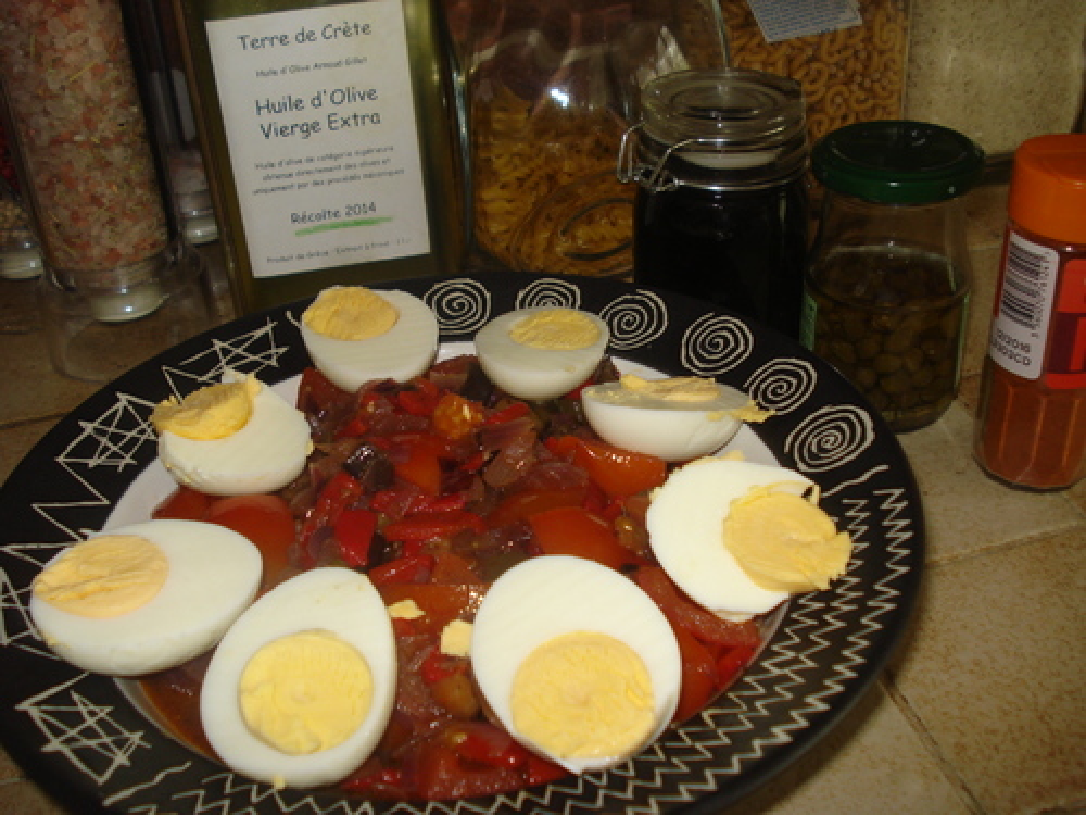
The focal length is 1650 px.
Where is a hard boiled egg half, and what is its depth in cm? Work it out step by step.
Pixel: (144, 596)
Edges: (35, 624), (261, 563)
Size in pixels = √((261 − 35)² + (624 − 563)²) = 234 px
Actual size ≈ 5.8 cm
Distance = focal length × actual size / size in pixels = 1650 × 5.8 / 234 = 40.9 cm
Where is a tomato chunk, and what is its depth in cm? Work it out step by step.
Pixel: (693, 613)
Edges: (637, 577), (756, 646)
Size in pixels = √((756 − 637)² + (646 − 577)²) = 138 px
Actual size ≈ 3.5 cm
Distance = focal length × actual size / size in pixels = 1650 × 3.5 / 138 = 41.8 cm
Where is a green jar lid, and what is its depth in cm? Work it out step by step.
Pixel: (898, 161)
Edges: (811, 159), (982, 166)
Size in pixels = √((982 − 811)² + (166 − 159)²) = 171 px
Actual size ≈ 5.0 cm
Distance = focal length × actual size / size in pixels = 1650 × 5.0 / 171 = 48.2 cm
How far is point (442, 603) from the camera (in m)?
0.421
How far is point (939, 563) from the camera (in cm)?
48.0
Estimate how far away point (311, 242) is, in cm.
56.4
